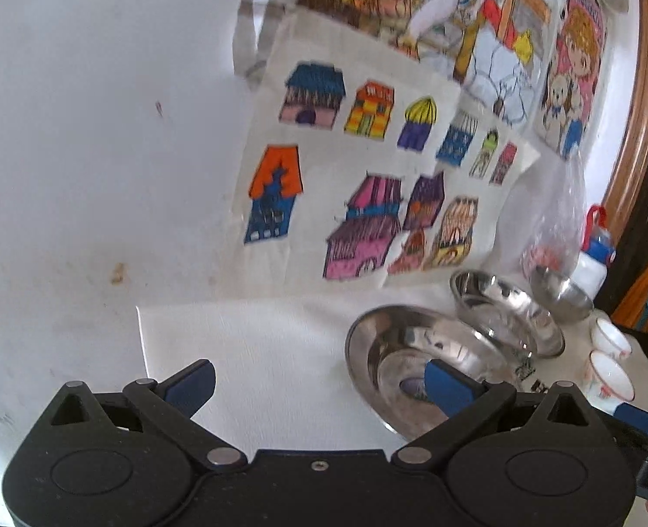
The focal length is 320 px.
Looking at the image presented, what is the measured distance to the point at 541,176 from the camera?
1.453ft

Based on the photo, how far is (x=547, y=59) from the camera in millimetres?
308

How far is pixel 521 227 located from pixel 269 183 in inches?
17.77

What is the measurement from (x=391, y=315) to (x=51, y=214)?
27.8 cm

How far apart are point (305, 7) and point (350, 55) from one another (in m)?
0.052

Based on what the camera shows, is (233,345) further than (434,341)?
No

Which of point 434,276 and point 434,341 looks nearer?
point 434,341

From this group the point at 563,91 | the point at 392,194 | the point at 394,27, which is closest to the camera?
the point at 394,27

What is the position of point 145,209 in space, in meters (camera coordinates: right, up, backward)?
(-0.124, 0.039, -0.201)

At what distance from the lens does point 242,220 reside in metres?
0.244

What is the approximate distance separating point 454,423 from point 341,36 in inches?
9.63

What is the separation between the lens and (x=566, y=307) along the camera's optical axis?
14.92 inches

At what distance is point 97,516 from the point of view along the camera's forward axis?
0.031 m

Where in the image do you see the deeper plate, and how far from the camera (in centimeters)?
(507, 315), 36.7 centimeters

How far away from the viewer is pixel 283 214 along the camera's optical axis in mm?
260

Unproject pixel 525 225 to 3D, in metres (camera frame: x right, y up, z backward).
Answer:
(0.354, 0.071, -0.490)

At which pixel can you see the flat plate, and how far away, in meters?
[408, 358], 0.257 meters

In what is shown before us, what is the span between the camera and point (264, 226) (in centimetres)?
25.7

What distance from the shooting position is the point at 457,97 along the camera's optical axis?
272 mm
